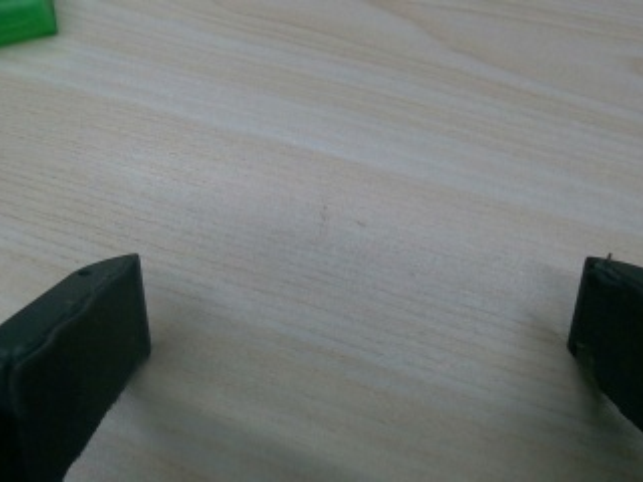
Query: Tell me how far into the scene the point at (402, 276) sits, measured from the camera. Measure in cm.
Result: 10.5 cm.
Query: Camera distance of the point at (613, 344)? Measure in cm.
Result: 7.5 cm.
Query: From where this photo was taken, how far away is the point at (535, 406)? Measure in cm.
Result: 9.2 cm.
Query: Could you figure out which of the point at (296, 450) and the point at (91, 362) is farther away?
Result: The point at (296, 450).
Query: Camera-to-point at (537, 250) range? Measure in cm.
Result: 10.9 cm.
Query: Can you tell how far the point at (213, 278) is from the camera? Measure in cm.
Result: 10.5 cm.
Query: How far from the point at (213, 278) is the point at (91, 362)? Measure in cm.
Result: 4.2 cm.
